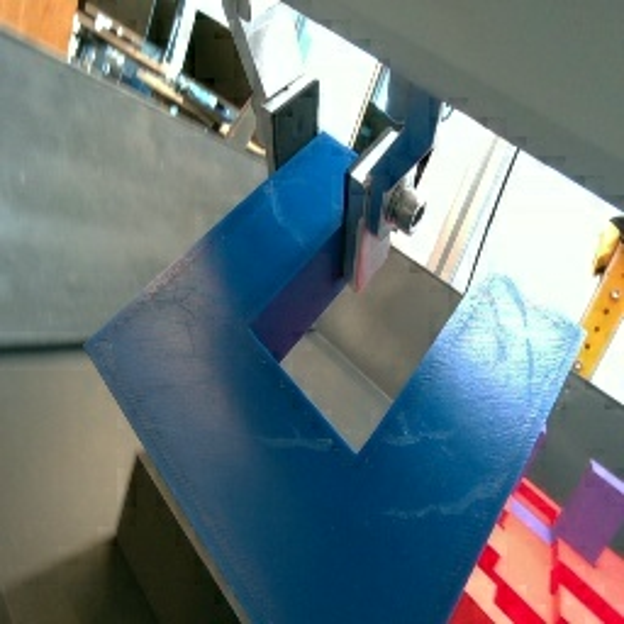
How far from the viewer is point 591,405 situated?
44.8 centimetres

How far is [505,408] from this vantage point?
0.10 meters

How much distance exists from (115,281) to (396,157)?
30.5 cm

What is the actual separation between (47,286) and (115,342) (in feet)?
0.80

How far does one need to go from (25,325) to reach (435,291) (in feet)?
1.56

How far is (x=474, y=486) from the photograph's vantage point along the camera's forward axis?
0.286ft

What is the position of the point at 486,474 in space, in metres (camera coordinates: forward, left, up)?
(0.088, -0.042, -0.029)

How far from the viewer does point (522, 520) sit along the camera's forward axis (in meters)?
0.35

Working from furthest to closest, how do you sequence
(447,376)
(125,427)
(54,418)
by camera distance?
(125,427), (54,418), (447,376)

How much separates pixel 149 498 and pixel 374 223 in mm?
146

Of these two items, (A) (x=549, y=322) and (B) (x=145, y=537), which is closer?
(A) (x=549, y=322)

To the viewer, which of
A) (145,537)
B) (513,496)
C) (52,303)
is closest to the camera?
(145,537)

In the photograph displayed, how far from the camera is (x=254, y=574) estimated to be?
81mm

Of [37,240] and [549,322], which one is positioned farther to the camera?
[37,240]

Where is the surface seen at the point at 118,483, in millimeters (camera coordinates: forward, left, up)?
(234, 116, -80)

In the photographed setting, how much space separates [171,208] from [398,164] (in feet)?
1.17

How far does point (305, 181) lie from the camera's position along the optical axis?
131 mm

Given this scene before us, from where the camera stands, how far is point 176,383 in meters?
0.10

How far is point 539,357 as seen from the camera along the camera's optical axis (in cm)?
10.1

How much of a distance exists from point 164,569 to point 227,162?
1.390 ft

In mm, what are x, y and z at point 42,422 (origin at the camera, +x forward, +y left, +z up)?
(241, 168, -53)

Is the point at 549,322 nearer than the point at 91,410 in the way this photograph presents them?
Yes

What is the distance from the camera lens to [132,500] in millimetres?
190
